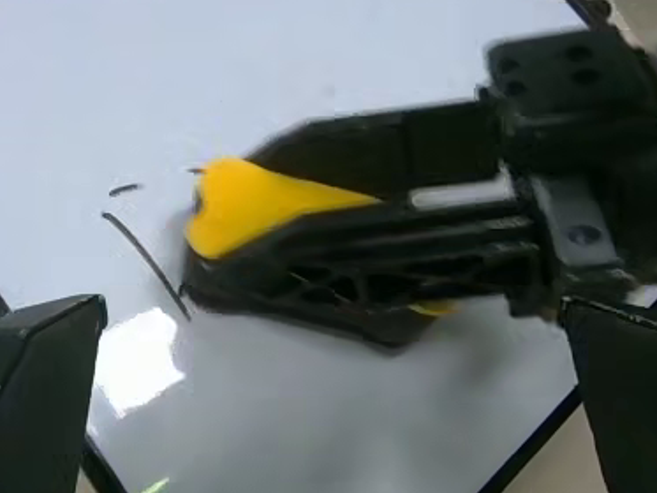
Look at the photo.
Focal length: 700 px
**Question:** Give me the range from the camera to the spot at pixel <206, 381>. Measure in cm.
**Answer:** ~17.1 centimeters

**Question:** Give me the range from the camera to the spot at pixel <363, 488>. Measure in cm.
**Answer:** ~17.3 centimeters

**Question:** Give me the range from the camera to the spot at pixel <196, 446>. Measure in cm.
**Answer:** ~16.3 centimeters

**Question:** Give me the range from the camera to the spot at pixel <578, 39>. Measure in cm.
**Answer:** ~15.7 centimeters

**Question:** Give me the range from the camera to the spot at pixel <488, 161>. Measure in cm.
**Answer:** ~17.9 centimeters

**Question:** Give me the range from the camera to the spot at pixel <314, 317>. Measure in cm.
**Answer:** ~18.3 centimeters

